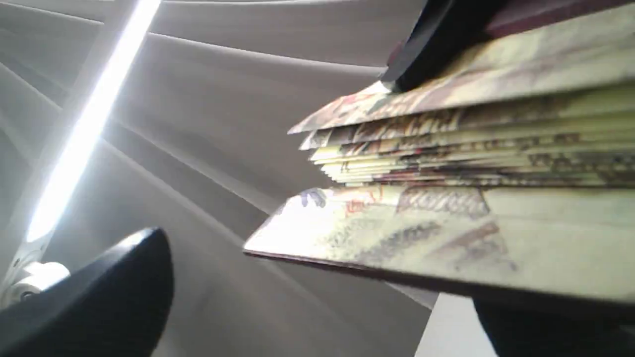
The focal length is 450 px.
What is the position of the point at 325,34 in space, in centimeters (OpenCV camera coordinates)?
(3.7, -33.4, 127.0)

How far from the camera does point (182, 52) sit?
107.6 centimetres

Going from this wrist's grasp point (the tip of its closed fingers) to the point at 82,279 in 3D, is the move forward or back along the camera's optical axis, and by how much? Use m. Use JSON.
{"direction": "back", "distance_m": 0.033}

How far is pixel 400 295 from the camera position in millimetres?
1101

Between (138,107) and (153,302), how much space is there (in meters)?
0.967

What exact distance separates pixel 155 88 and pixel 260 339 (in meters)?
0.630

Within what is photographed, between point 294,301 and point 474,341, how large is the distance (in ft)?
2.323

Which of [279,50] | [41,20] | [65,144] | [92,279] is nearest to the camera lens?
[92,279]

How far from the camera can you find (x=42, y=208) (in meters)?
0.205

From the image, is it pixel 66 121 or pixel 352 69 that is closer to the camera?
pixel 66 121

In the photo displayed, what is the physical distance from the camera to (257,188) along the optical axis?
3.546ft

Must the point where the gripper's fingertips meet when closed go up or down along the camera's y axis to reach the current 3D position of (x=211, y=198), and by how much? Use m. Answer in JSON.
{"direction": "down", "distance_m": 0.076}

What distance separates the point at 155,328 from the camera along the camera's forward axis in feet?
0.364

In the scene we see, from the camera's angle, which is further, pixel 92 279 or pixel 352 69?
pixel 352 69

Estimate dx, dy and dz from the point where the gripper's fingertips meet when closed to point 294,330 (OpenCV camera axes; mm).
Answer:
(-43, 392, 938)

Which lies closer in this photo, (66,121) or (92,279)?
(92,279)

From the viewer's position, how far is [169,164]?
0.994 m

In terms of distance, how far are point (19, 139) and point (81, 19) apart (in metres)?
0.281

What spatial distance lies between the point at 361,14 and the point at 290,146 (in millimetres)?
470

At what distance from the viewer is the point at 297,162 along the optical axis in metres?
1.130

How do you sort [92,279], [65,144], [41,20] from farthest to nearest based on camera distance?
[41,20] → [65,144] → [92,279]

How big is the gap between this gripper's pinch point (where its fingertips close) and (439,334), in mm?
381

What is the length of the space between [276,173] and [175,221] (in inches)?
10.32

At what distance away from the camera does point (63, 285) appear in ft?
0.285

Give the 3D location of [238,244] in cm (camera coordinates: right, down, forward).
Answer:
(-16.9, 21.1, 102.5)

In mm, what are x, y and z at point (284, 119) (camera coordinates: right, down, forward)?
(-71, -86, 1146)

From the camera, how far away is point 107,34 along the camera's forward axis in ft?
0.646
